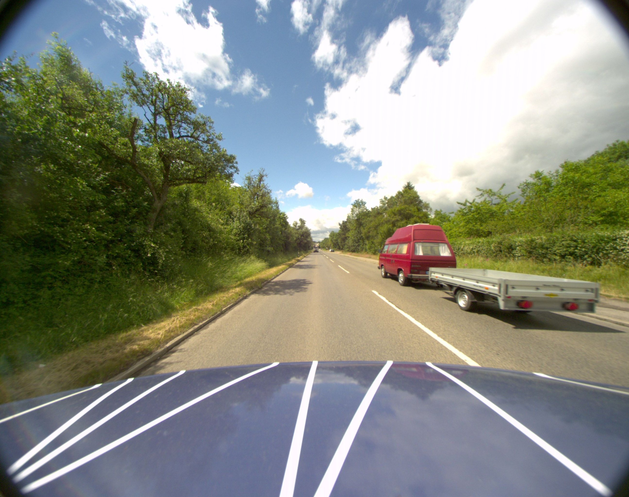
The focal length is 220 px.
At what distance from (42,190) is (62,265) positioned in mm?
1832

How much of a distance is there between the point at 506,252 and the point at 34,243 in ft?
68.9

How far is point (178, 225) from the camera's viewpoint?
11228mm

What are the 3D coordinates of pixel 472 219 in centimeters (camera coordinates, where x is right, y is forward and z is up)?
(1422, 2005, 290)

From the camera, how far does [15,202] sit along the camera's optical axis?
15.7 ft

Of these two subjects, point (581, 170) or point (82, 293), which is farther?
point (581, 170)

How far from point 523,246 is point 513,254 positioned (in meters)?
0.85

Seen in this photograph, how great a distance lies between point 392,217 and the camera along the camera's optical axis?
33890 millimetres

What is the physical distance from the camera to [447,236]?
7276 mm

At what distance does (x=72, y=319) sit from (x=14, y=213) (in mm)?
2531

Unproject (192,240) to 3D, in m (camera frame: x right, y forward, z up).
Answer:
(-6.61, 11.80, 0.56)

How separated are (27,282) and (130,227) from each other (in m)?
3.05

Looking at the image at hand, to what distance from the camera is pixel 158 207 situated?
340 inches

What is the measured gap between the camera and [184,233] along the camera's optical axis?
38.0ft

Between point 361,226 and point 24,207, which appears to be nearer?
point 24,207

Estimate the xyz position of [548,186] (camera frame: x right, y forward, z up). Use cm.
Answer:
(1969, 1870, 544)

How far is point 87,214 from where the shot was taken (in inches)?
294

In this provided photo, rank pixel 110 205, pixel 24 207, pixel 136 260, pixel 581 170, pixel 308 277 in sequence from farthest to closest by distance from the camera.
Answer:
pixel 581 170
pixel 308 277
pixel 136 260
pixel 110 205
pixel 24 207

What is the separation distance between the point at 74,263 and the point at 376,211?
160ft

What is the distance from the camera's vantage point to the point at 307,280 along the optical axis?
11479 millimetres

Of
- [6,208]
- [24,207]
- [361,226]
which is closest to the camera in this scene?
[6,208]

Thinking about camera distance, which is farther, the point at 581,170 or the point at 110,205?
the point at 581,170

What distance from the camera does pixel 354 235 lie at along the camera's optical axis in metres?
56.9
